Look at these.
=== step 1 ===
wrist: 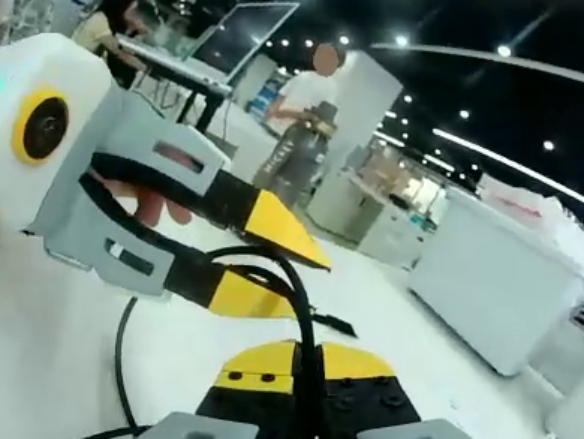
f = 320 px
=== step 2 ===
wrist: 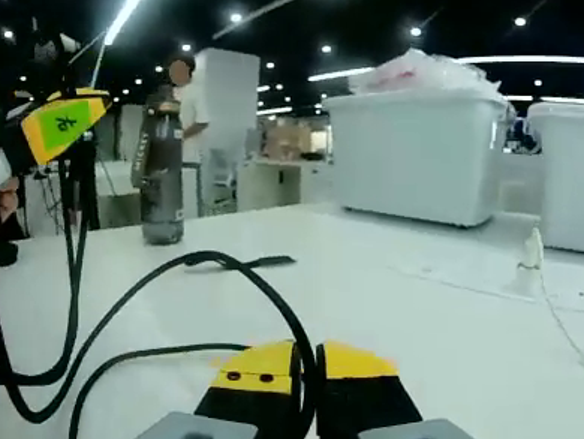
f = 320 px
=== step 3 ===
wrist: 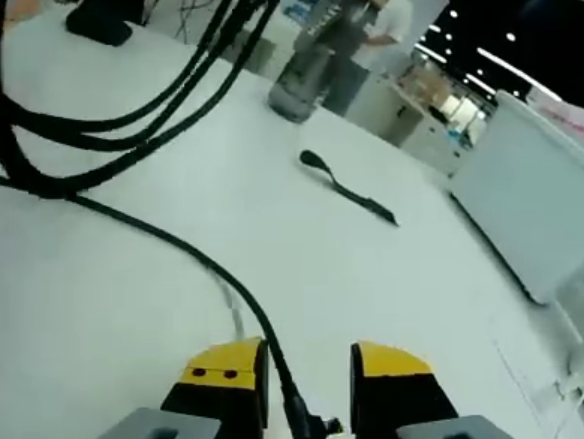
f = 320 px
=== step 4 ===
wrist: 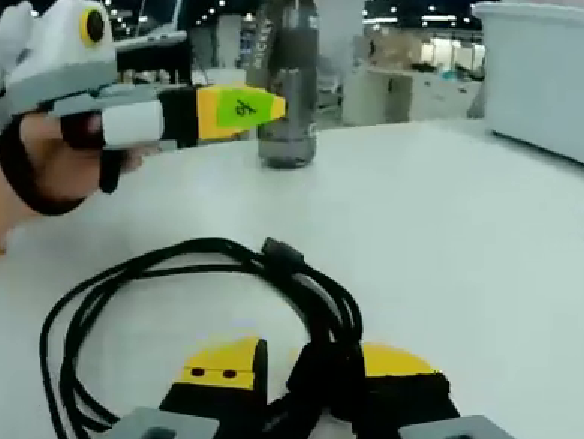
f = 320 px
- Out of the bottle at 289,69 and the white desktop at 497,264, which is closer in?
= white desktop
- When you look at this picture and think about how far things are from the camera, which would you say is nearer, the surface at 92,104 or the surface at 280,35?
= surface at 92,104
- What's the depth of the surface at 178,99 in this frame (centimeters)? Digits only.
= 15.0
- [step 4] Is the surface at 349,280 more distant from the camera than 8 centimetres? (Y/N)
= Y
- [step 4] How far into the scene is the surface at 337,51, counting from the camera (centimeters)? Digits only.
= 420.1
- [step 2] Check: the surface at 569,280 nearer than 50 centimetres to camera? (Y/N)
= Y
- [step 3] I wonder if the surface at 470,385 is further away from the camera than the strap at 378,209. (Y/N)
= N
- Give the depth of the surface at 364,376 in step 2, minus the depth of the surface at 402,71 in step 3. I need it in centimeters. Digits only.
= -355.5
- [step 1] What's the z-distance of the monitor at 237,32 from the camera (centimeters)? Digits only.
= 69.6
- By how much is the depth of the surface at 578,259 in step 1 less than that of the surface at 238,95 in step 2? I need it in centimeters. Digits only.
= 442.4
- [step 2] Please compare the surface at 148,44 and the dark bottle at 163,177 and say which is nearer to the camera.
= dark bottle at 163,177
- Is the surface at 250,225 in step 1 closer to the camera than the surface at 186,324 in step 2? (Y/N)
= Y
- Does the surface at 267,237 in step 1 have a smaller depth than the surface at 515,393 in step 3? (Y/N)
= Y
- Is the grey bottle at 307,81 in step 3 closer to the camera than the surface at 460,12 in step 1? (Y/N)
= Y
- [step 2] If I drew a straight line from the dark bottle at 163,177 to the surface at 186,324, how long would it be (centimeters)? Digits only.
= 27.2
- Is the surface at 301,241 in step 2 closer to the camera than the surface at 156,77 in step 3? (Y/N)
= N
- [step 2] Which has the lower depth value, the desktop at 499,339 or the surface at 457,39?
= desktop at 499,339
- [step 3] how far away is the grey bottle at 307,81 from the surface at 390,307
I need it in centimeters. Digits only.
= 31.4
